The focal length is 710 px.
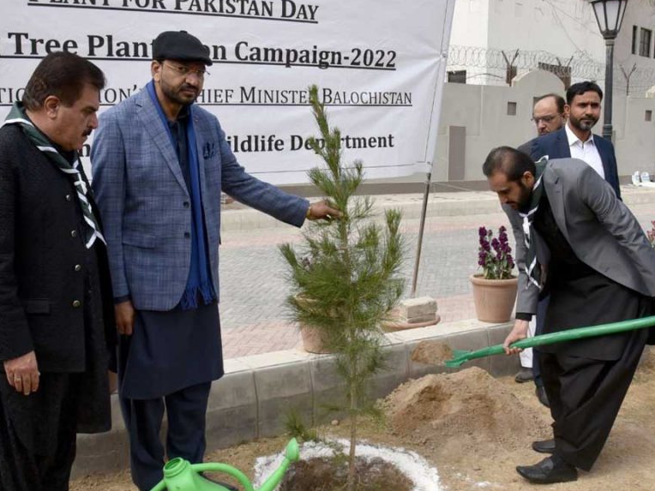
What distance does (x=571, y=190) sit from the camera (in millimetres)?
3080

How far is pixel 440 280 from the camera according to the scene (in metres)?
8.21

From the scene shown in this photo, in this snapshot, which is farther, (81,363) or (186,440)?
(186,440)

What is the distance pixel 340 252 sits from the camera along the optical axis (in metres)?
2.92

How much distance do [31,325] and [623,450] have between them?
116 inches

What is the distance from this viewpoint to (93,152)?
267 cm

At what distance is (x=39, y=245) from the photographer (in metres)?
2.25

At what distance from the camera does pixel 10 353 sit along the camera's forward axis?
2.13 metres

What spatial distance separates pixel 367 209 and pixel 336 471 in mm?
1273

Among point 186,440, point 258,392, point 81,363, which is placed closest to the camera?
point 81,363

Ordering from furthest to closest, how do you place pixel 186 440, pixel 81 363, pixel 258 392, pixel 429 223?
pixel 429 223, pixel 258 392, pixel 186 440, pixel 81 363

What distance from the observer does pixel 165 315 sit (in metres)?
2.78

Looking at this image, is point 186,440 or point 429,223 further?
point 429,223

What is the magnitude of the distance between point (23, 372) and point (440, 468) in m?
2.04

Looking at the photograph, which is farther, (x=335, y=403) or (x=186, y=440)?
(x=335, y=403)

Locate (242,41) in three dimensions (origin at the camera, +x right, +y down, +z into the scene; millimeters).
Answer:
(-493, -1180, 4103)

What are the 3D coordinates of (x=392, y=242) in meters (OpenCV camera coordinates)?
(0.27, -0.01, 2.92)

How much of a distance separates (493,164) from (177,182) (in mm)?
1324

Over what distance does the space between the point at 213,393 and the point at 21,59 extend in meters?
1.94

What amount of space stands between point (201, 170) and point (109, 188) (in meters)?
0.38

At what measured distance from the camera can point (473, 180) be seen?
18.2m

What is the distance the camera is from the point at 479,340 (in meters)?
4.47

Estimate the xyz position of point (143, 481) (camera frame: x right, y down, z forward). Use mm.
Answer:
(-750, 961, 2890)
